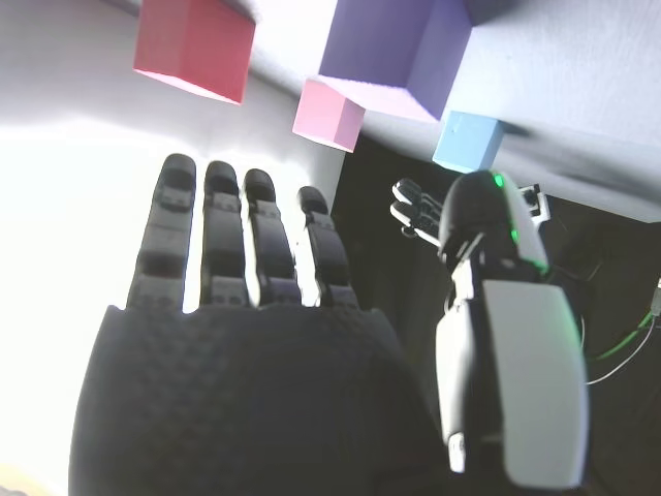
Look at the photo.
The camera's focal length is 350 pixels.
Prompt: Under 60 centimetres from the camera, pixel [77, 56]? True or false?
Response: true

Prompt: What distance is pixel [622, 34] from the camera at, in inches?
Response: 6.2 inches

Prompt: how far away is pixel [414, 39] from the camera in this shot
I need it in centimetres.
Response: 15.9 centimetres

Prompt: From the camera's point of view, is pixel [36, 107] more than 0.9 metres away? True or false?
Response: false

